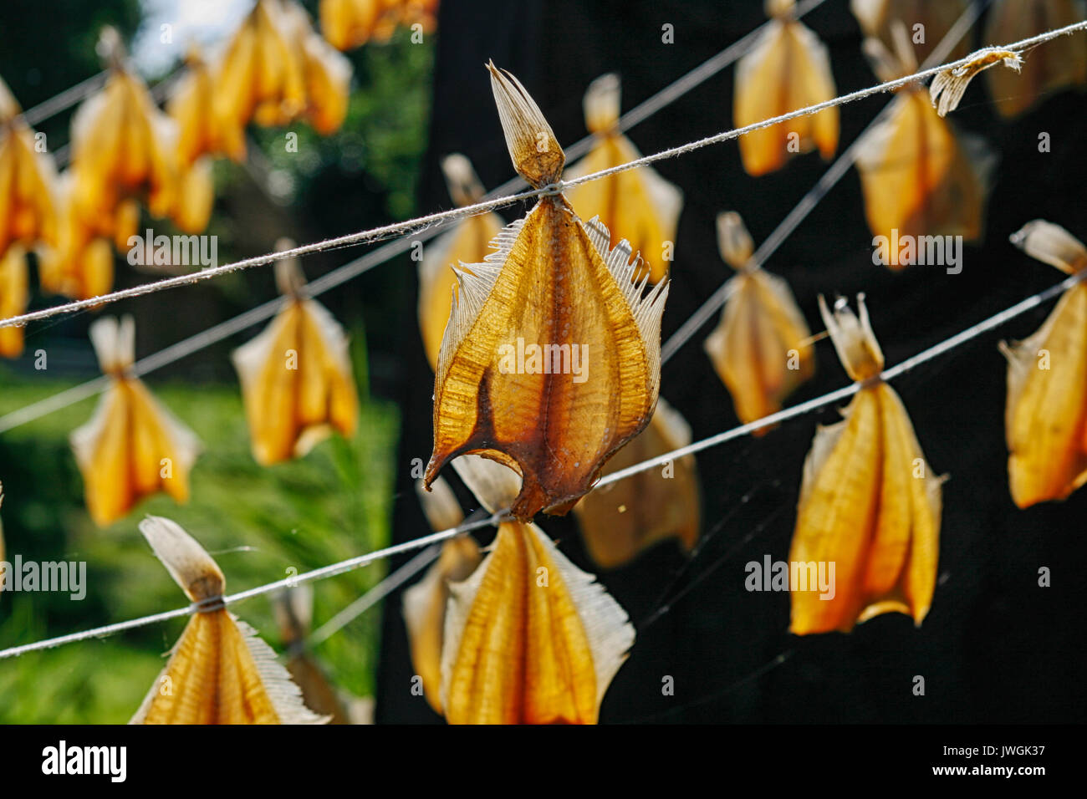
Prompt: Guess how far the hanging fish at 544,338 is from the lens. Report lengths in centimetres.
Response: 71.4 cm

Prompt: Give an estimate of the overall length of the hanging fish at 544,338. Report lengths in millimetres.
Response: 215 mm

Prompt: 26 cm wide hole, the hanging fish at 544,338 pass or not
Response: yes

